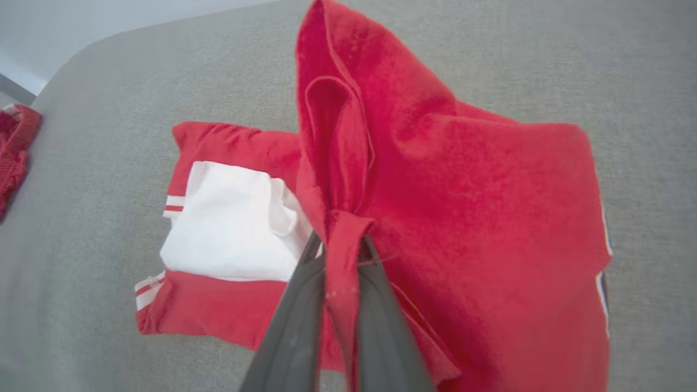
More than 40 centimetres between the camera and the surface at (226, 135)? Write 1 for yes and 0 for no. 0
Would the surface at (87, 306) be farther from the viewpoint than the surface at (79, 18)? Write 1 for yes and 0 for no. 0
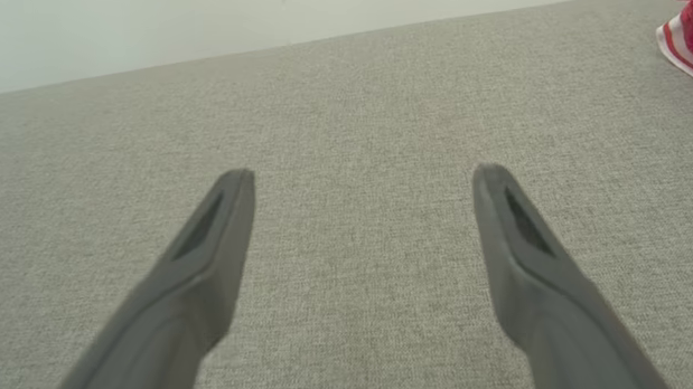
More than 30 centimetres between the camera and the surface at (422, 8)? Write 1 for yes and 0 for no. 1
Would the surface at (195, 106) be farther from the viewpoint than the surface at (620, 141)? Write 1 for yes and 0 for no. 1
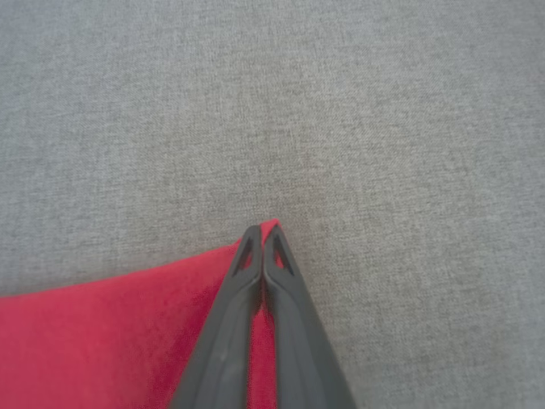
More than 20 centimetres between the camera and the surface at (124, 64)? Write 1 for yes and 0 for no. 0
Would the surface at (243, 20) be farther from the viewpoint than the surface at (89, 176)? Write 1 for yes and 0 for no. 1
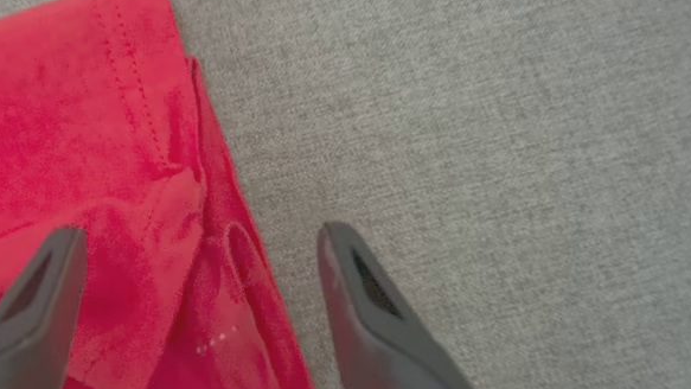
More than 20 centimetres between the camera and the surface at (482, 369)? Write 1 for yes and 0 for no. 0
